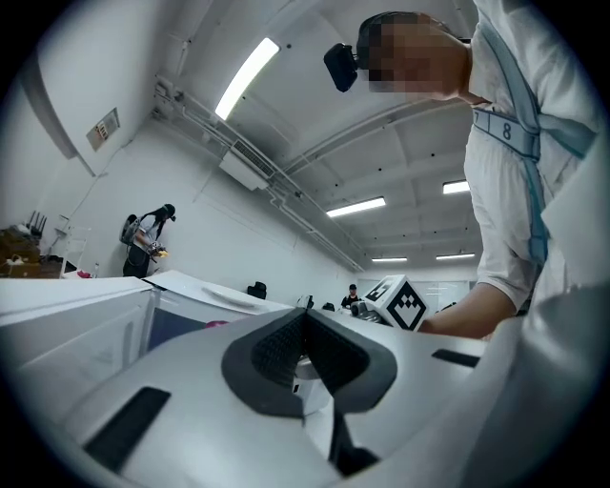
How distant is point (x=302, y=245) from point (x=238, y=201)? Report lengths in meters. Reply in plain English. Straight line: 2.15 m.
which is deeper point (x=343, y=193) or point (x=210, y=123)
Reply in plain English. Point (x=343, y=193), by depth.
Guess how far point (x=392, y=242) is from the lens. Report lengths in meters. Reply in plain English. 5.05 m, roughly.
